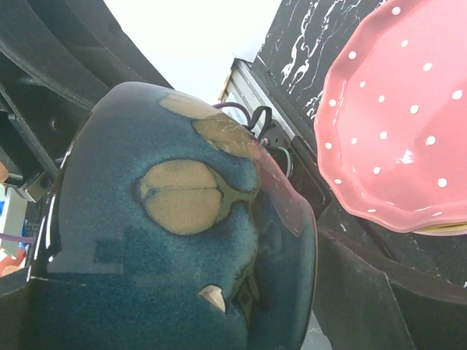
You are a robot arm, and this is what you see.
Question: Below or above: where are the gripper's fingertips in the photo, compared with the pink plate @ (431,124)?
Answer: Below.

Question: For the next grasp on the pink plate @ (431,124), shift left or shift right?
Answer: Right.

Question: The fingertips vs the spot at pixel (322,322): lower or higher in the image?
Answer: Higher.

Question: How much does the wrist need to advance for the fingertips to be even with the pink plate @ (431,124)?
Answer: 11.4 centimeters.

